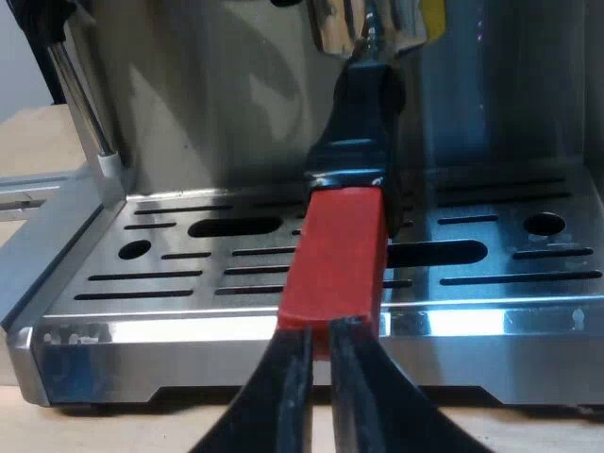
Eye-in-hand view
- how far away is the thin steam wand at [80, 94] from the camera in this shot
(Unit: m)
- Roughly 0.343 m.
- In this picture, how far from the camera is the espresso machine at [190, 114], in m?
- The camera is 0.349 m from the espresso machine at [190, 114].
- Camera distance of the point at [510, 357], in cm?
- Roughly 24.1 cm from the viewpoint.
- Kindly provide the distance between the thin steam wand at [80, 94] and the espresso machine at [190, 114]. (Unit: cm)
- Somewhere around 6.4 cm.
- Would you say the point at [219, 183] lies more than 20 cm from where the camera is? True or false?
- True
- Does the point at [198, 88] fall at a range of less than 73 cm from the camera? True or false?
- True
